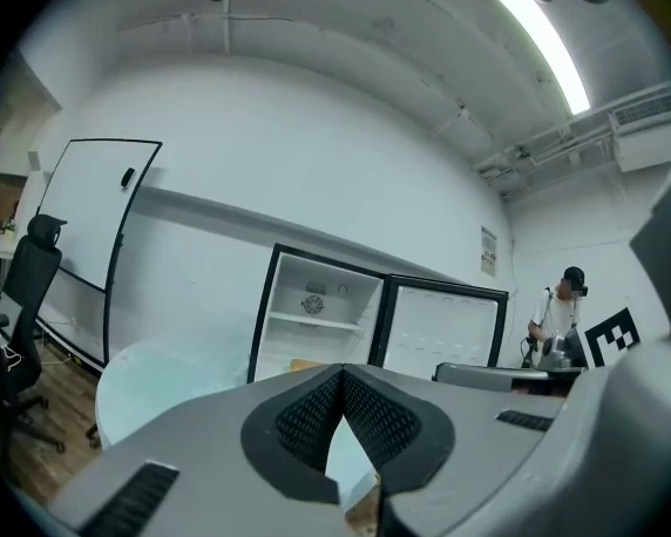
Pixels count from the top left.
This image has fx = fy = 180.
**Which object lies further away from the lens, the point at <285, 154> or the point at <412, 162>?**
The point at <412, 162>

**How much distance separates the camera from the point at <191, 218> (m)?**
0.979 metres

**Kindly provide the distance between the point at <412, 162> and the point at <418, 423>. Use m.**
1.848 metres

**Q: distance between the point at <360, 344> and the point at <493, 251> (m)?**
2.221 metres

